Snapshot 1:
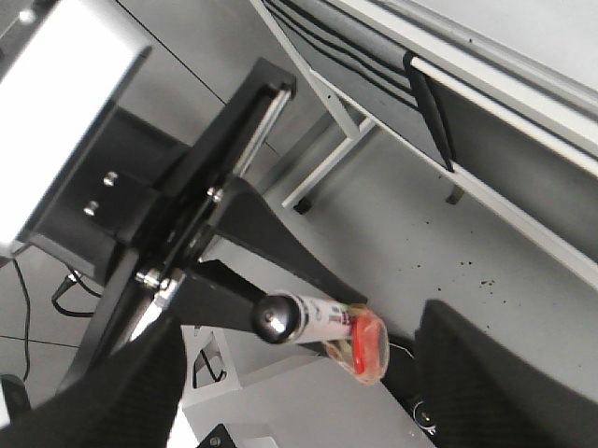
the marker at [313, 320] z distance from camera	157 millimeters
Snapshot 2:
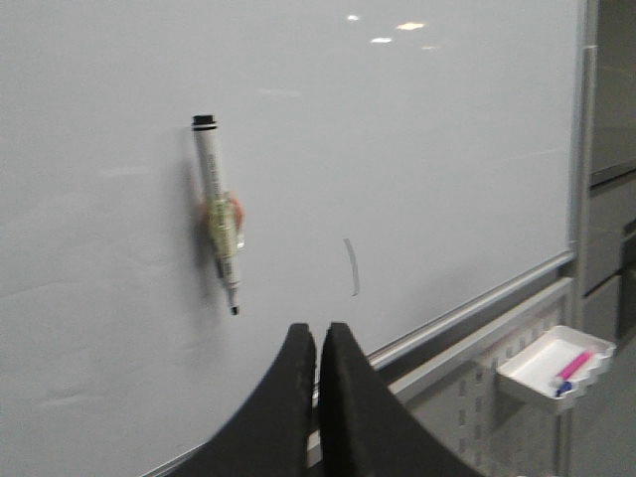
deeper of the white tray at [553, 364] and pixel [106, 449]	the white tray at [553, 364]
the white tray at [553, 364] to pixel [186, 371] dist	573 millimeters
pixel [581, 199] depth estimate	748 millimeters
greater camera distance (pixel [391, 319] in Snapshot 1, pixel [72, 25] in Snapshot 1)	pixel [391, 319] in Snapshot 1
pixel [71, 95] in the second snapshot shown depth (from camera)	270 millimeters
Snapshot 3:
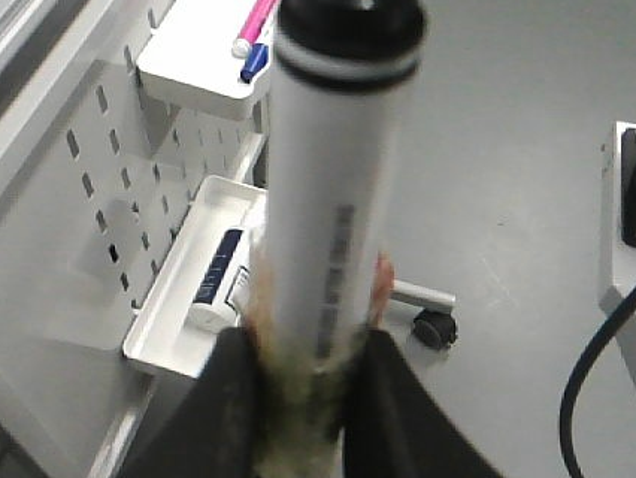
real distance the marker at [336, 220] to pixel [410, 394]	26 millimeters
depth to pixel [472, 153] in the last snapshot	1394 millimeters
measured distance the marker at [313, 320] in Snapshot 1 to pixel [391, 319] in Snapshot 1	1056 millimeters
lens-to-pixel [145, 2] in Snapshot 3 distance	495 millimeters
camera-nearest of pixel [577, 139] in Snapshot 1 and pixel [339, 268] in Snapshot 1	pixel [577, 139] in Snapshot 1
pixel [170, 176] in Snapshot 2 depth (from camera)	312 millimeters
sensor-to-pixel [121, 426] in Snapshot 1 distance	75 millimeters
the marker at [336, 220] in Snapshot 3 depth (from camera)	81 millimeters
